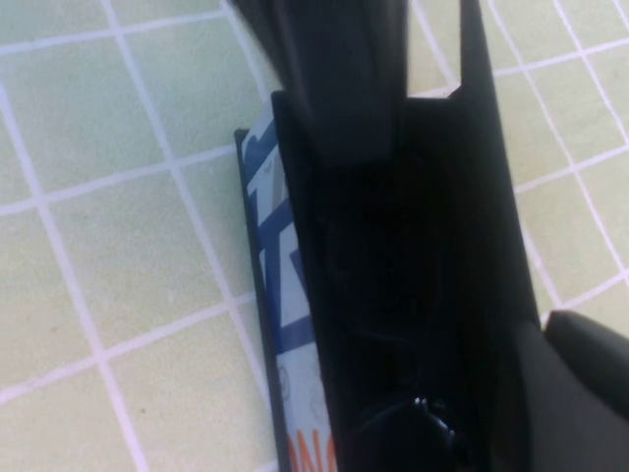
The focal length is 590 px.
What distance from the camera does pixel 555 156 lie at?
244mm

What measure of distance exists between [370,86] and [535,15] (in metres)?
0.17

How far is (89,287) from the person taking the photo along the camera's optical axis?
170 millimetres

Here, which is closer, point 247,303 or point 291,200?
point 291,200

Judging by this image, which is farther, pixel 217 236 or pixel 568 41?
pixel 568 41

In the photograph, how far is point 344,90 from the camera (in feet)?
0.45

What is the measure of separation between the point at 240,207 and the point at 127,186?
3.5cm

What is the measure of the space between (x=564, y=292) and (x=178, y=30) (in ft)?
0.55

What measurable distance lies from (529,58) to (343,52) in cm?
15.6

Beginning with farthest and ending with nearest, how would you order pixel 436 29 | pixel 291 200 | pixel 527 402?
pixel 436 29, pixel 291 200, pixel 527 402

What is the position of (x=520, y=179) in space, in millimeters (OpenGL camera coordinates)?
(81, 27, -234)

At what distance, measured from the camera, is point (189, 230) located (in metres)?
0.18

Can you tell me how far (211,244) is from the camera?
0.610 feet

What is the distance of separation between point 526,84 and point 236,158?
13.2 centimetres

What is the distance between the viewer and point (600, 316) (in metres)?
0.23

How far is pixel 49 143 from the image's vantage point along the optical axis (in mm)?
177

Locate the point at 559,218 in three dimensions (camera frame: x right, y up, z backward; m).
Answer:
(0.097, 0.012, -0.235)

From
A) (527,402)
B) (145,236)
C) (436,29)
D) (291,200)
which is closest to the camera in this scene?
(527,402)

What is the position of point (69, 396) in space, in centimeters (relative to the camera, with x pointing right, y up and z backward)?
(-6.5, -4.0, -16.1)

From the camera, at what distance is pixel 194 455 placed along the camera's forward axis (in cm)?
16.8

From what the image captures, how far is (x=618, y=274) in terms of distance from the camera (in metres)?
0.24

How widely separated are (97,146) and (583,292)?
181 mm

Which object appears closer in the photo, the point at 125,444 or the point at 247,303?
the point at 125,444
